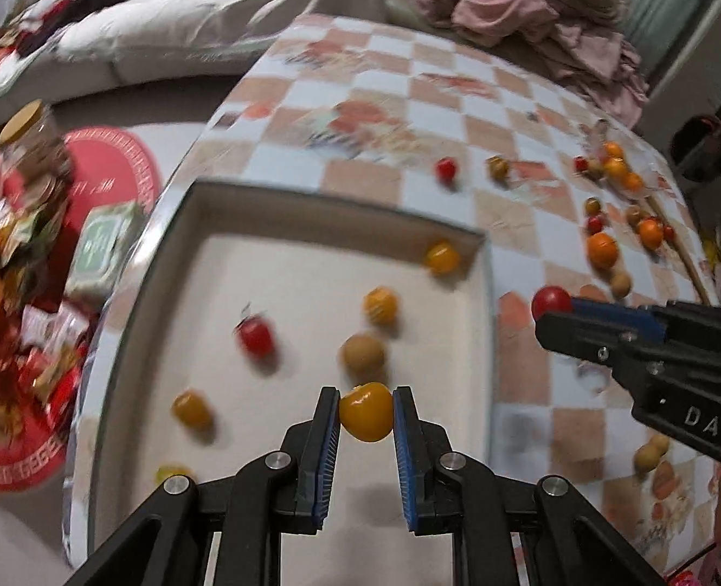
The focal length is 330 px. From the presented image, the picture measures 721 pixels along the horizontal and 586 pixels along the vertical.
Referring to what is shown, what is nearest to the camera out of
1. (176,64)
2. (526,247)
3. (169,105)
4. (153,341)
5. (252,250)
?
(153,341)

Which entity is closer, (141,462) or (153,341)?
(141,462)

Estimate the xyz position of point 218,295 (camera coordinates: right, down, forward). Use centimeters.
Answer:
(-9.3, 0.1, 20.5)

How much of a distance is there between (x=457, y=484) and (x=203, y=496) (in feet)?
0.209

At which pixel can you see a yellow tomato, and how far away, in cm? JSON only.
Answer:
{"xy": [366, 411], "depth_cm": 11.0}

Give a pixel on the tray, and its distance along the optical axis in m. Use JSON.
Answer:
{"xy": [482, 319], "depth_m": 0.201}

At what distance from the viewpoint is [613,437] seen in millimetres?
205

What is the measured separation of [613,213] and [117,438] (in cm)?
52.6

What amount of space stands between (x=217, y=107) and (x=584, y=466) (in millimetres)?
1434

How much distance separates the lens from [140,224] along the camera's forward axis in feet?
1.294

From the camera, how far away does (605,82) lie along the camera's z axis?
62.6 cm

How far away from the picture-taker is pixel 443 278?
0.237 m

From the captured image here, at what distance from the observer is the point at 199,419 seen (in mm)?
156

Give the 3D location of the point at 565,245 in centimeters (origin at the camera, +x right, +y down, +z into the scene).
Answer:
(19.9, -4.9, 28.1)

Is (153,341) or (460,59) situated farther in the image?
(460,59)

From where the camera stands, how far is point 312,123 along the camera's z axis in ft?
0.965

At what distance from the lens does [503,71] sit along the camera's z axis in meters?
0.425

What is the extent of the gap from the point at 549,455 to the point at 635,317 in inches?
5.10

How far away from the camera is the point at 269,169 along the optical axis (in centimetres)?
26.2
